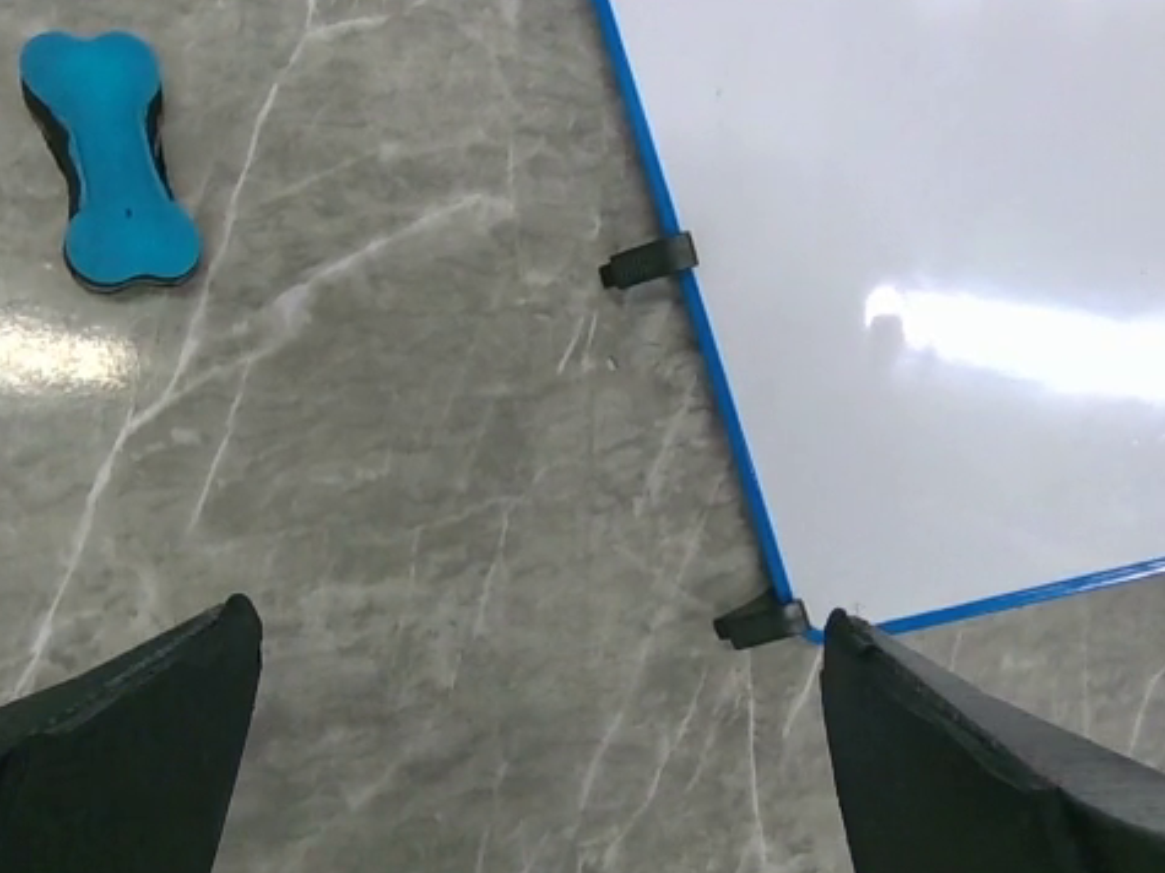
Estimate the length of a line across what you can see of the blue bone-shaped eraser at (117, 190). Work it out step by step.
True size ≈ 7.2 cm
Edge pixels: (81, 38), (139, 282)
Apparent size = √((139 - 81)² + (282 - 38)²) = 251 px
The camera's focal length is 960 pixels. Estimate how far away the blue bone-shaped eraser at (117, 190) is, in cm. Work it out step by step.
Depth = focal length × true size / apparent size = 960 × 7.2 / 251 = 27.5 cm
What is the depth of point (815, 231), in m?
0.35
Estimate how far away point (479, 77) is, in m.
0.35
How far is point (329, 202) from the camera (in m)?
0.33
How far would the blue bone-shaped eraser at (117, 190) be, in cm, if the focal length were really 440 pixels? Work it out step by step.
Depth = focal length × true size / apparent size = 440 × 7.2 / 251 = 12.6 cm
